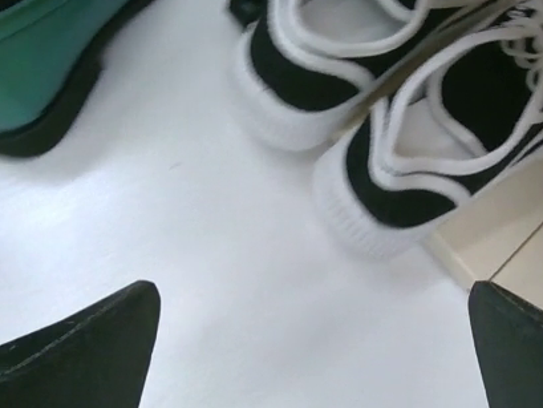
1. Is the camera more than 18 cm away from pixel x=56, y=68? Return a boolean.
true
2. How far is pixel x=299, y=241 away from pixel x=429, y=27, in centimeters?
I get 15.2 cm.
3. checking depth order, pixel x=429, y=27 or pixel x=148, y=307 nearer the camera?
Closer: pixel x=148, y=307
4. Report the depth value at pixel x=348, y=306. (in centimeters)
It's about 33.5 cm away.
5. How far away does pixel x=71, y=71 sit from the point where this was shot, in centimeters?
Its depth is about 32.1 cm.
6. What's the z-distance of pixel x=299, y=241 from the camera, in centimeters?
Roughly 34.3 cm.
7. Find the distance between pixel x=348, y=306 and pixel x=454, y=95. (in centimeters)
That's roughly 14.7 cm.
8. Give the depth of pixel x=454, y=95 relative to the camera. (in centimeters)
The camera is 28.4 cm from pixel x=454, y=95.
